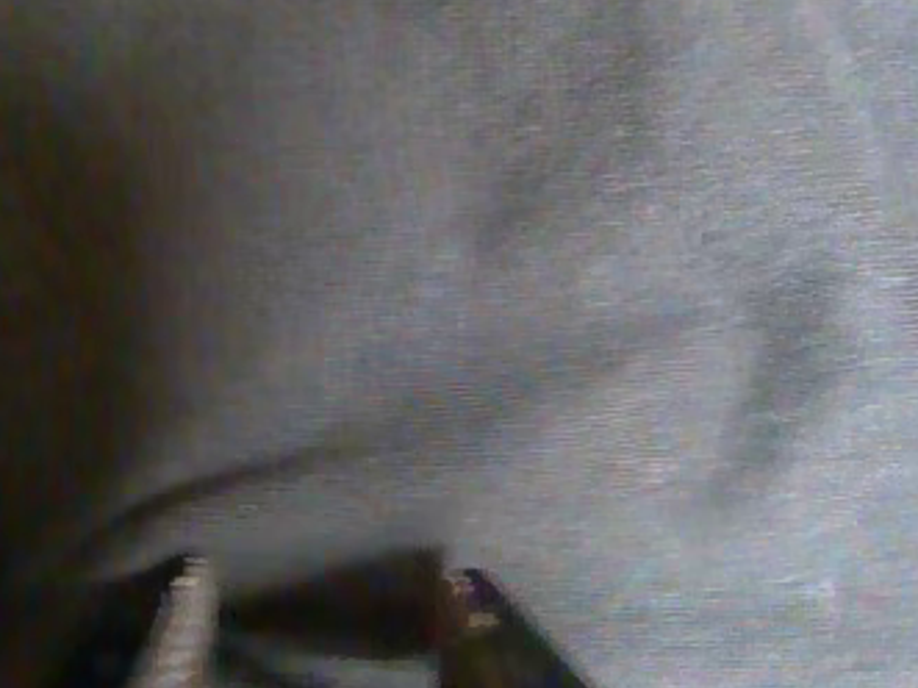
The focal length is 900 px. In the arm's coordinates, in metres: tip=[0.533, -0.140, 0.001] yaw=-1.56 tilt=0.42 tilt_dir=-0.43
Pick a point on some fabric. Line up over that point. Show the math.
Fabric: pixel (284, 176)
Where the gripper would land: (307, 577)
Error right in the image ≈ -0.004 m
Error up in the image ≈ 0.045 m
Image right, in the arm's axes = (cos(yaw), sin(yaw)) = (cos(-1.56), sin(-1.56)) = (0.011, -1.000)
Image up, in the arm's axes = (-sin(yaw), cos(yaw)) = (1.000, 0.011)
Move = error right × image right + error up × image up = -0.004 × (0.011, -1.000) + 0.045 × (1.000, 0.011) = (0.045, 0.004) m
Target = tip + move = (0.533, -0.140) + (0.045, 0.004) = (0.578, -0.136) m
Distance to move = √(0.045² + 0.004²) = 0.045 m
Lined up already (within 0.02 m)? 0.045 ≥ 0.02, so no
